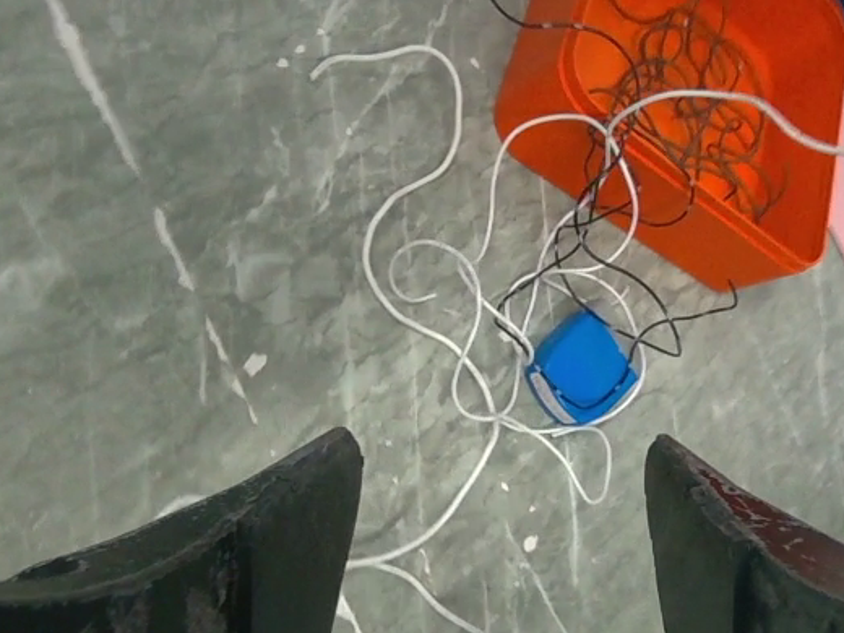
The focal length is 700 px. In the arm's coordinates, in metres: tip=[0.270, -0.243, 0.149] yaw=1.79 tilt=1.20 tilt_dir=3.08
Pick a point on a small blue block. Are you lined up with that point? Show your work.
Small blue block: pixel (580, 374)
Where the gripper would land, going straight down: (297, 474)
Offset right in the picture ≈ 0.116 m
Offset up in the picture ≈ 0.049 m
Picture right, in the arm's axes = (cos(yaw), sin(yaw)) = (cos(1.79), sin(1.79)) = (-0.217, 0.976)
Picture up, in the arm's axes = (-sin(yaw), cos(yaw)) = (-0.976, -0.217)
Move = offset right × picture right + offset up × picture up = 0.116 × (-0.217, 0.976) + 0.049 × (-0.976, -0.217) = (-0.073, 0.103) m
Target = tip + move = (0.270, -0.243) + (-0.073, 0.103) = (0.197, -0.140) m
Distance to move = √((-0.073)² + 0.103²) = 0.126 m
Lined up (within 0.02 m)? 0.126 ≥ 0.02, so no
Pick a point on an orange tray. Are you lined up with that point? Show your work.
Orange tray: pixel (747, 234)
Where the gripper would land, going straight down: (297, 474)
Offset right in the picture ≈ 0.195 m
Offset up in the picture ≈ 0.124 m
Picture right, in the arm's axes = (cos(yaw), sin(yaw)) = (cos(1.79), sin(1.79)) = (-0.217, 0.976)
Picture up, in the arm's axes = (-sin(yaw), cos(yaw)) = (-0.976, -0.217)
Move = offset right × picture right + offset up × picture up = 0.195 × (-0.217, 0.976) + 0.124 × (-0.976, -0.217) = (-0.163, 0.163) m
Target = tip + move = (0.270, -0.243) + (-0.163, 0.163) = (0.107, -0.080) m
Distance to move = √((-0.163)² + 0.163²) = 0.231 m
Lined up (within 0.02 m)? 0.231 ≥ 0.02, so no
